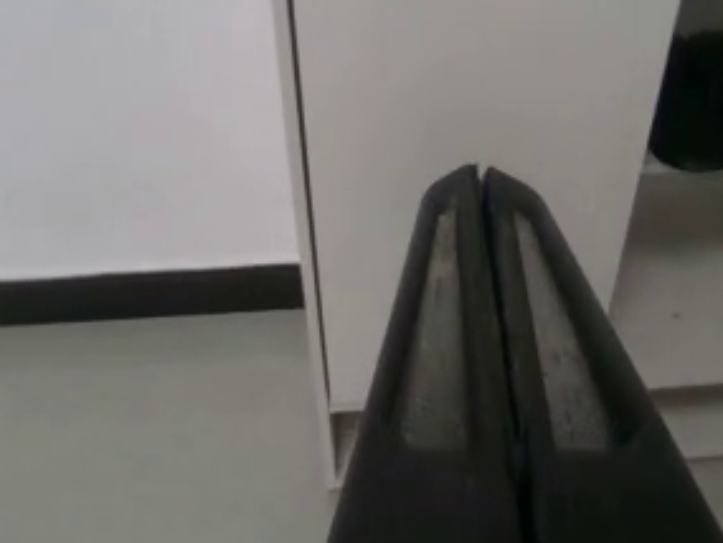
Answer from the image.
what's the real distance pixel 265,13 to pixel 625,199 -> 15.1 in.
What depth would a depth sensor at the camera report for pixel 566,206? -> 23.8 in.
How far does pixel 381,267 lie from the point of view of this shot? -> 24.7 in.
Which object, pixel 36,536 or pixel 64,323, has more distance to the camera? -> Pixel 64,323.
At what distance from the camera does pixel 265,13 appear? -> 30.6 in.
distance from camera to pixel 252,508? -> 33.9 in.
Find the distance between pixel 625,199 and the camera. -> 23.8 in.
